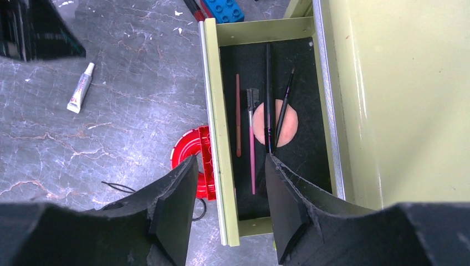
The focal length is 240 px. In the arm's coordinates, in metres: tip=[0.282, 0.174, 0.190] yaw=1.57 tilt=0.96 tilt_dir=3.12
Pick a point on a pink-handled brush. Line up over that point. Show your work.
Pink-handled brush: pixel (252, 160)
Where the gripper would land: (230, 157)
Gap right in the picture ~ 0.029 m
Gap up in the picture ~ -0.005 m
Picture right, in the arm's axes = (cos(yaw), sin(yaw)) = (cos(1.57), sin(1.57)) = (0.001, 1.000)
Picture up, in the arm's axes = (-sin(yaw), cos(yaw)) = (-1.000, 0.001)
Move = gap right * picture right + gap up * picture up = 0.029 * (0.001, 1.000) + (-0.005) * (-1.000, 0.001) = (0.005, 0.029) m
Goal = tip + move = (0.282, 0.174) + (0.005, 0.029) = (0.287, 0.203) m
Distance to move = sqrt(0.005**2 + 0.029**2) = 0.029 m
Already lined up (within 0.02 m)? 0.029 >= 0.02, so no
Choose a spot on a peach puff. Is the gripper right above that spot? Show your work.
Peach puff: pixel (290, 126)
Where the gripper would land: (230, 157)
Gap right in the picture ~ 0.075 m
Gap up in the picture ~ 0.037 m
Picture right, in the arm's axes = (cos(yaw), sin(yaw)) = (cos(1.57), sin(1.57)) = (0.001, 1.000)
Picture up, in the arm's axes = (-sin(yaw), cos(yaw)) = (-1.000, 0.001)
Move = gap right * picture right + gap up * picture up = 0.075 * (0.001, 1.000) + 0.037 * (-1.000, 0.001) = (-0.037, 0.075) m
Goal = tip + move = (0.282, 0.174) + (-0.037, 0.075) = (0.245, 0.249) m
Distance to move = sqrt((-0.037)**2 + 0.075**2) = 0.084 m
Lined up (within 0.02 m)? 0.084 >= 0.02, so no
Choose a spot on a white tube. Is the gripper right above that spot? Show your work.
White tube: pixel (80, 88)
Where the gripper would land: (230, 157)
Gap right in the picture ~ -0.202 m
Gap up in the picture ~ 0.092 m
Picture right, in the arm's axes = (cos(yaw), sin(yaw)) = (cos(1.57), sin(1.57)) = (0.001, 1.000)
Picture up, in the arm's axes = (-sin(yaw), cos(yaw)) = (-1.000, 0.001)
Move = gap right * picture right + gap up * picture up = -0.202 * (0.001, 1.000) + 0.092 * (-1.000, 0.001) = (-0.092, -0.202) m
Goal = tip + move = (0.282, 0.174) + (-0.092, -0.202) = (0.190, -0.028) m
Distance to move = sqrt((-0.092)**2 + (-0.202)**2) = 0.222 m
Lined up (within 0.02 m)? 0.222 >= 0.02, so no
